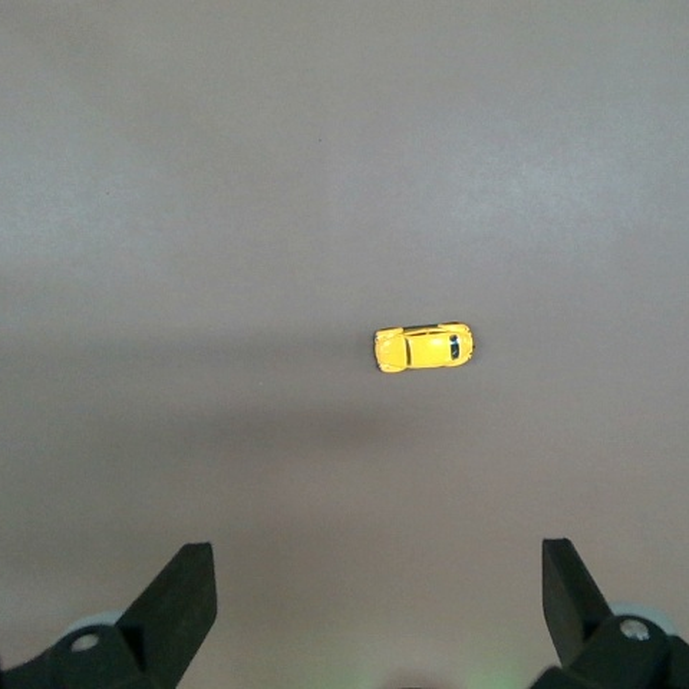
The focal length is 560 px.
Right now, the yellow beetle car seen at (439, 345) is 42.4 centimetres from the gripper tips.
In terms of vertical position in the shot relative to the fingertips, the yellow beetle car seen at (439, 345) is further up.
